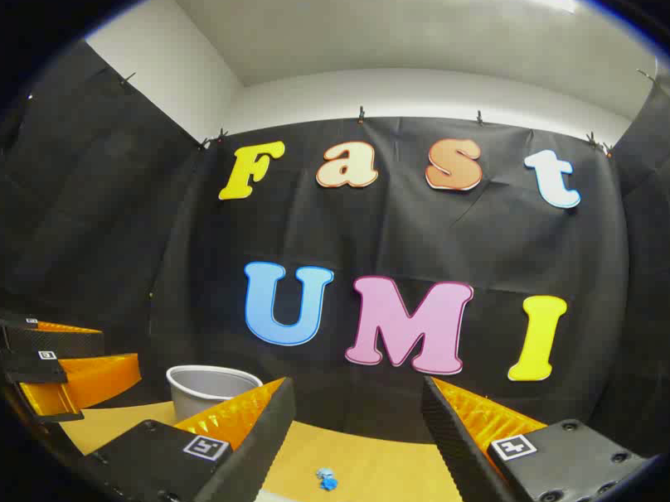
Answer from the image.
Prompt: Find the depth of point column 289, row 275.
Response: roughly 84.8 cm

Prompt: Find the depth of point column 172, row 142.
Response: roughly 116.3 cm

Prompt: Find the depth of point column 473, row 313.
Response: roughly 63.5 cm

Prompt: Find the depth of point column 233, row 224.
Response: roughly 101.0 cm

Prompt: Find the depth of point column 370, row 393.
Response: roughly 65.5 cm

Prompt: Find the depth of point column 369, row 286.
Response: roughly 75.3 cm

